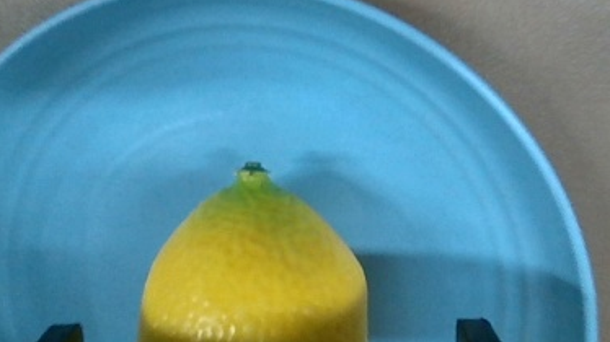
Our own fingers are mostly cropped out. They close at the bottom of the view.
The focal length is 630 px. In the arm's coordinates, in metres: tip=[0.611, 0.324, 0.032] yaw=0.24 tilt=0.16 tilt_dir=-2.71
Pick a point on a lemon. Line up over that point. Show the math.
Lemon: at (253, 336)
Spot straight below the gripper: (272, 329)
Error right in the image ≈ 0.002 m
Error up in the image ≈ 0.014 m
Image right, in the arm's axes = (cos(yaw), sin(yaw)) = (cos(0.24), sin(0.24)) = (0.971, 0.238)
Image up, in the arm's axes = (-sin(yaw), cos(yaw)) = (-0.238, 0.971)
Move = error right × image right + error up × image up = 0.002 × (0.971, 0.238) + 0.014 × (-0.238, 0.971) = (-0.001, 0.014) m
Goal = tip + move = (0.611, 0.324) + (-0.001, 0.014) = (0.610, 0.338) m
Length of the move = √((-0.001)² + 0.014²) = 0.014 m
Already lined up (within 0.02 m)? 0.014 < 0.02, so yes
